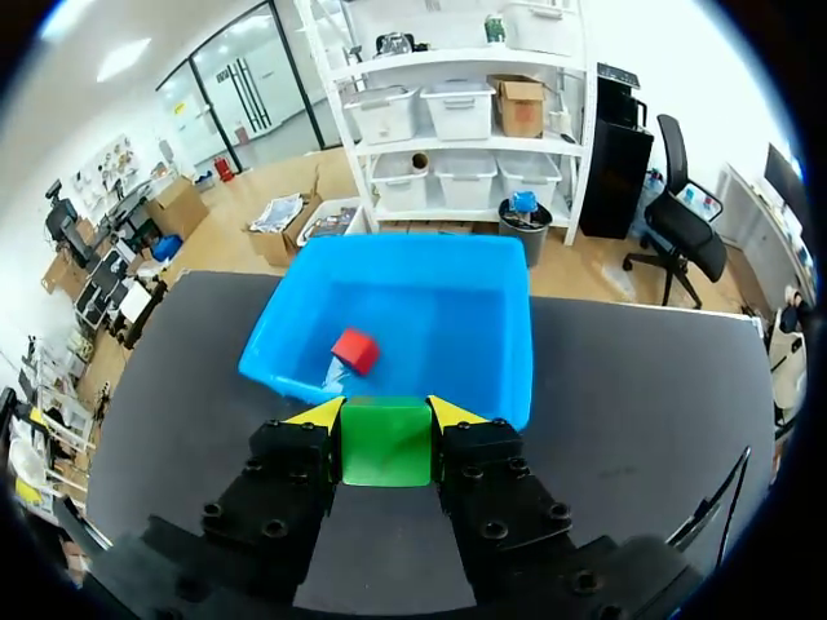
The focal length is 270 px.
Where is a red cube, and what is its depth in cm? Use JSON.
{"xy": [357, 351], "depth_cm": 23.4}
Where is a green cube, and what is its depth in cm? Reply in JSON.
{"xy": [385, 432], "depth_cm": 9.0}
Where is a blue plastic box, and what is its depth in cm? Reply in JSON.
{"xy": [441, 300], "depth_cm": 28.5}
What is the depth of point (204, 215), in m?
2.47
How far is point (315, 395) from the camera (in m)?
0.17
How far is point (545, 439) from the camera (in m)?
0.18
